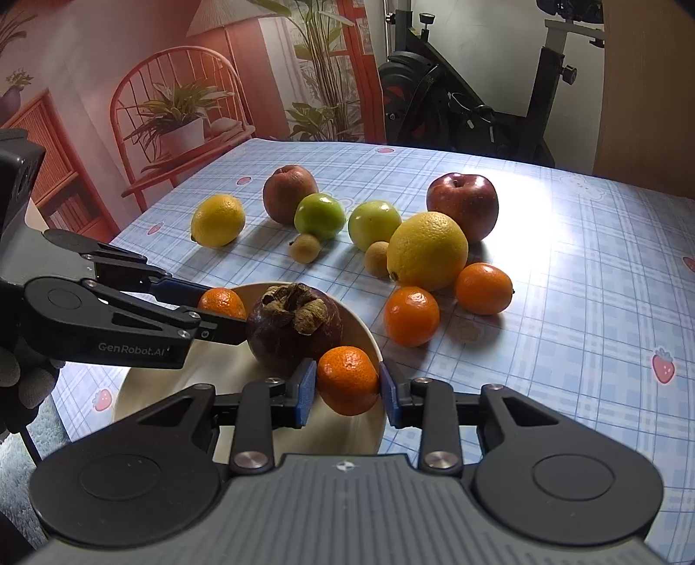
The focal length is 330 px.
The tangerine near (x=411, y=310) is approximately 4 centimeters in width.
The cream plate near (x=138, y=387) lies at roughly 21 centimeters from the camera.
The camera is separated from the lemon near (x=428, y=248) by 22 centimeters.
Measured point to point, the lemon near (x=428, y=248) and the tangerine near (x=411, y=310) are 5 centimeters apart.
